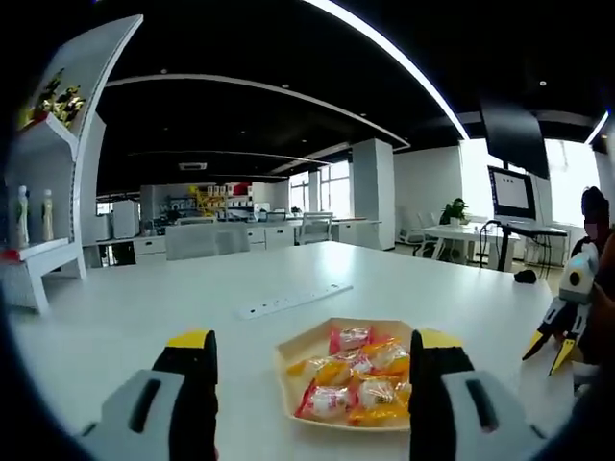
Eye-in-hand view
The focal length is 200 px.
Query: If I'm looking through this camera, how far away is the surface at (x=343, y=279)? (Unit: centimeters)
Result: Approximately 57.5 centimeters.
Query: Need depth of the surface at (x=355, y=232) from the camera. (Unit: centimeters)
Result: Approximately 322.6 centimeters.
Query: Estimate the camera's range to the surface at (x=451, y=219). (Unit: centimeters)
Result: Approximately 235.4 centimeters.
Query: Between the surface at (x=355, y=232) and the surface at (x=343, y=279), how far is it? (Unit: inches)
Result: Approximately 107.1 inches.
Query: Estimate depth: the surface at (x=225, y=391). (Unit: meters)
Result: Approximately 0.169 meters.
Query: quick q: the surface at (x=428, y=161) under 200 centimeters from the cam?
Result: Nope.
